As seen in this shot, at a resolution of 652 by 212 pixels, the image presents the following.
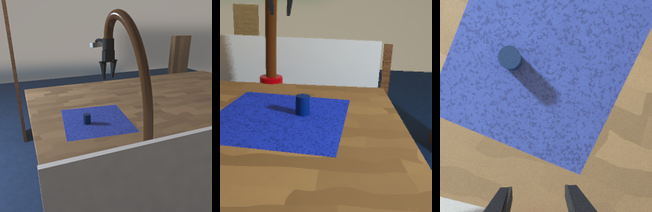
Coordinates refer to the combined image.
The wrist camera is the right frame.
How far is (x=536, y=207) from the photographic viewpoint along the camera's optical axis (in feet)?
1.391

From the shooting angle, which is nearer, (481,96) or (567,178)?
(481,96)

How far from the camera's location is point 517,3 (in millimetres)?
370

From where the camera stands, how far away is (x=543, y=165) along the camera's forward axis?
0.414 metres

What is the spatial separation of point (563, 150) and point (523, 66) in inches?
7.84

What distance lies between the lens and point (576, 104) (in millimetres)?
402

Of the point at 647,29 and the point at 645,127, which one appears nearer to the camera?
the point at 647,29

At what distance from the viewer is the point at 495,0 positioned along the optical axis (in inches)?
14.43

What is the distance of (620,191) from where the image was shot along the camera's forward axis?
433 mm

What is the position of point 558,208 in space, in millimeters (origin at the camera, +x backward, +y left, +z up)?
(-428, -28, -233)

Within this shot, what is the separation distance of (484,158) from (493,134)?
5.5cm

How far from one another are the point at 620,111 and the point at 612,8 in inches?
8.27

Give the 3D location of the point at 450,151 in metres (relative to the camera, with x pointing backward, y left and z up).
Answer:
(-0.396, 0.203, -0.096)

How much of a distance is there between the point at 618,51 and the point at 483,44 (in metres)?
0.276

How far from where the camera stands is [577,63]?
0.392m

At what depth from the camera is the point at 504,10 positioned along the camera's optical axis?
1.214 ft

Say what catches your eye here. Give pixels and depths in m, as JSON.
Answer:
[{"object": "cylinder", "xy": [510, 57], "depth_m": 0.329}]
